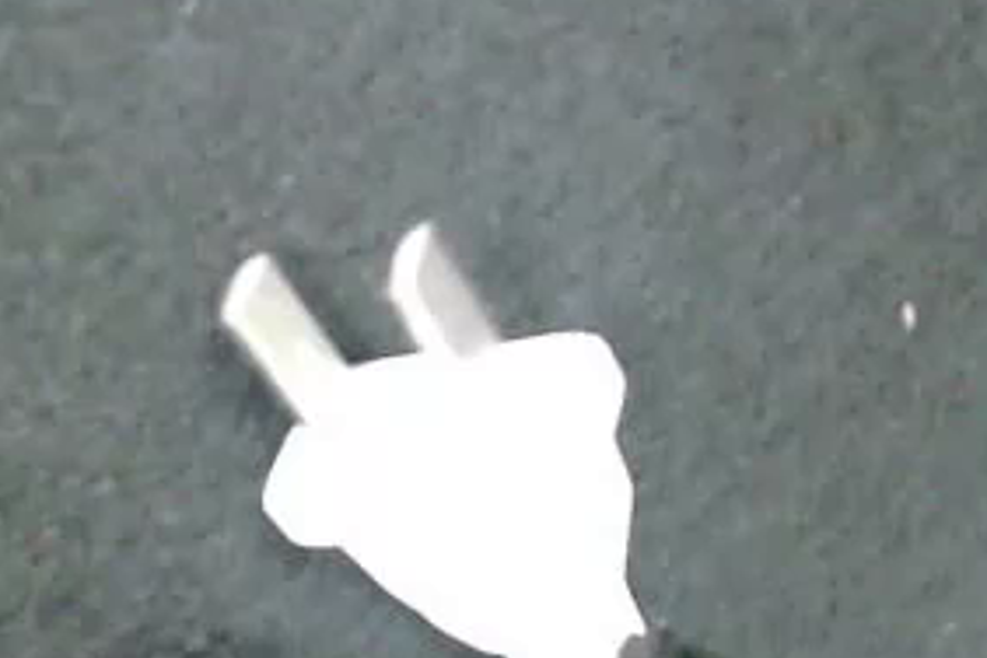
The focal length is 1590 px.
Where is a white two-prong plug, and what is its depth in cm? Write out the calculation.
Location: (449, 456)
Opposite edges: (371, 578), (546, 334)
Apparent size = sqrt((546 - 371)**2 + (578 - 334)**2) = 300 px
Physical size ~ 2.4 cm
Depth = focal length * physical size / apparent size = 1590 * 2.4 / 300 = 12.7 cm
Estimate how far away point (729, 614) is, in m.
0.141
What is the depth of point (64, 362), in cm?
11.5
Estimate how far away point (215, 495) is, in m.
0.123
